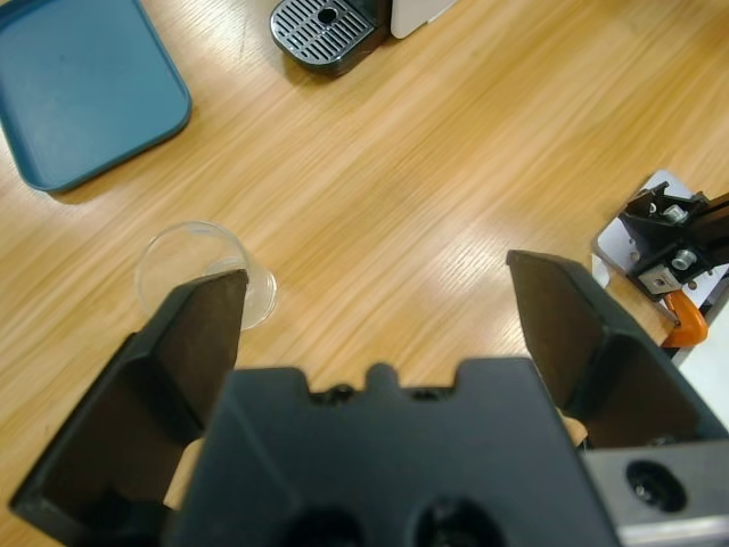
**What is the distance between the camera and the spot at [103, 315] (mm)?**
297 millimeters

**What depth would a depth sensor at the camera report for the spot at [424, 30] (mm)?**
348 millimeters

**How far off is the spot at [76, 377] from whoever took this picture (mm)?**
289 millimeters

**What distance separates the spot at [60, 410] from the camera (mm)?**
285 millimeters

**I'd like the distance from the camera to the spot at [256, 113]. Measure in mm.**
329 millimeters

